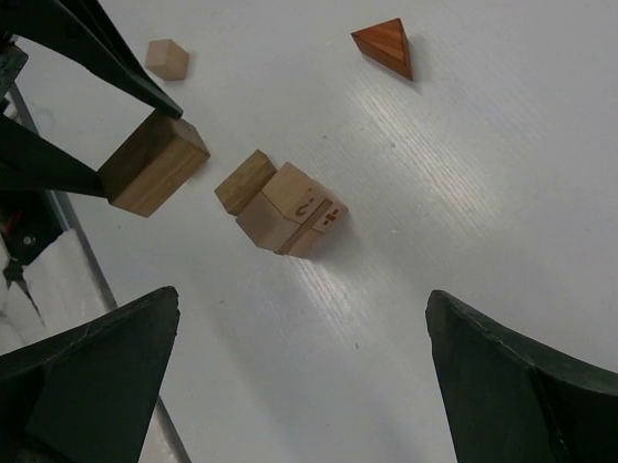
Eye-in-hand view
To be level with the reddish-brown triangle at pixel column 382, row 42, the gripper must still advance 10.5 in.
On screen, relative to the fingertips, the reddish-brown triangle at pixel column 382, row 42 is higher.
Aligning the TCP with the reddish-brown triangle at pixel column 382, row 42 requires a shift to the right.
